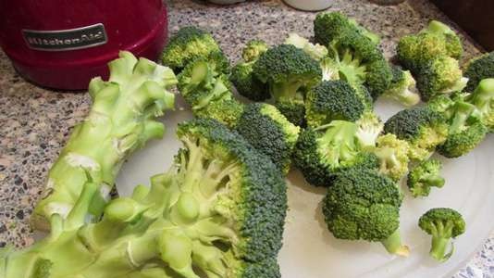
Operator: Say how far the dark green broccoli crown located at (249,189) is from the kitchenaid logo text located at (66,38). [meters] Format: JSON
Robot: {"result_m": 0.219}
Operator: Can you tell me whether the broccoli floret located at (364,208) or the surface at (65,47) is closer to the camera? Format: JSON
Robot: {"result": "broccoli floret located at (364,208)"}
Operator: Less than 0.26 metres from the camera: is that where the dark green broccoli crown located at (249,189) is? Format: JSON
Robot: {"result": false}
